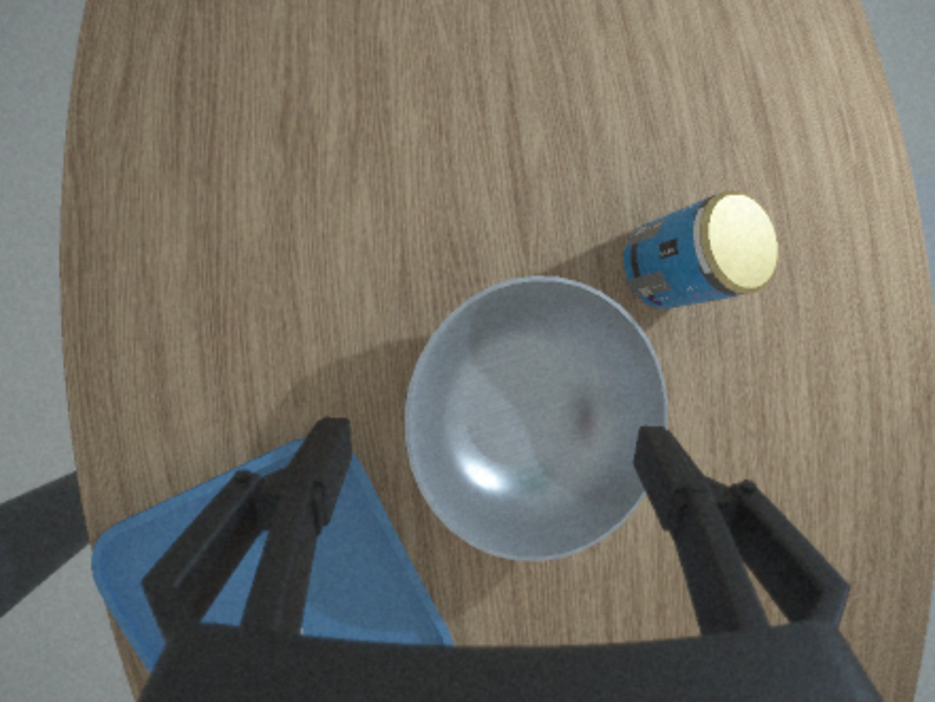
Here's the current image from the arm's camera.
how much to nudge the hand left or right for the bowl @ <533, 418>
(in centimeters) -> right: 3.7 cm
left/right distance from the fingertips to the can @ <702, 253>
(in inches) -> right: 5.7 in
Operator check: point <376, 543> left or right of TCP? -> left
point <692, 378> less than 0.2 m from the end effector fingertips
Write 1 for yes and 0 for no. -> 0
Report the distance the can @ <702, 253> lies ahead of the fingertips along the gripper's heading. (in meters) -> 0.203 m
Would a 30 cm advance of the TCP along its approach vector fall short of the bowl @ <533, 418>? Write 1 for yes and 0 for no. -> 0
